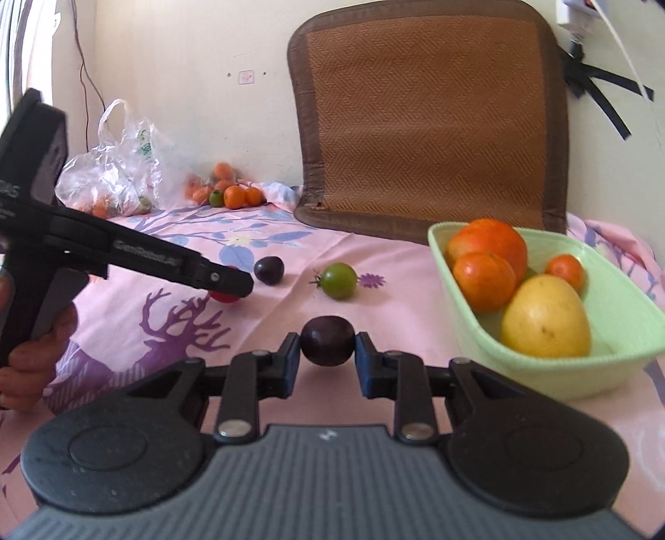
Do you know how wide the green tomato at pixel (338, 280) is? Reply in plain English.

I'd estimate 1.1 inches.

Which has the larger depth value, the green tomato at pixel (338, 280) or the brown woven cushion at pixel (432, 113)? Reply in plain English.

That's the brown woven cushion.

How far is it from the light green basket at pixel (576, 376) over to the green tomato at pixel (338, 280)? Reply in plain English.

Close to 7.0 inches.

